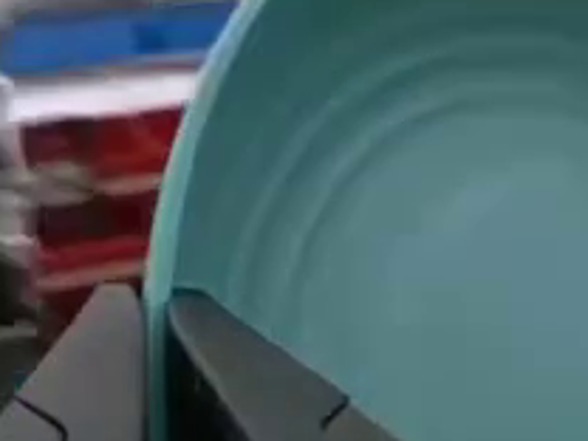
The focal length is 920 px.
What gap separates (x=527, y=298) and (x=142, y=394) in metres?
0.121

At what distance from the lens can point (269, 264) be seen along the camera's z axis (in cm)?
15.3

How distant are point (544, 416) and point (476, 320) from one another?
20 mm

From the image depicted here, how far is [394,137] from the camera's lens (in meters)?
0.178

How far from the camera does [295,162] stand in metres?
0.160

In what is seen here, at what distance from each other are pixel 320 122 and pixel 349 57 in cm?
1.3

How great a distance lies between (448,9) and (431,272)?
4.9 cm

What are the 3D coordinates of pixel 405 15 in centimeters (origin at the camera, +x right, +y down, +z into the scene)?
(1.9, -3.8, 17.5)

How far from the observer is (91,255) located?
3.518m

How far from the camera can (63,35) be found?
3558 millimetres

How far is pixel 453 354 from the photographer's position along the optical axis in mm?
172

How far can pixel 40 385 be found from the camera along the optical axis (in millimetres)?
75

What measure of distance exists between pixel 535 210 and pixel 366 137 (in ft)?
0.126

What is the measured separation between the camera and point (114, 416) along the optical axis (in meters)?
0.070

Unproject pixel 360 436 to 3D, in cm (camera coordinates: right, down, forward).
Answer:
(0.4, 1.6, 7.3)

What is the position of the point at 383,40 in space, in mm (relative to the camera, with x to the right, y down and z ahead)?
(15, -33, 173)

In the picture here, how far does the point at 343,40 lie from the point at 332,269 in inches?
1.58

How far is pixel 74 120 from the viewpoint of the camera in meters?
3.612
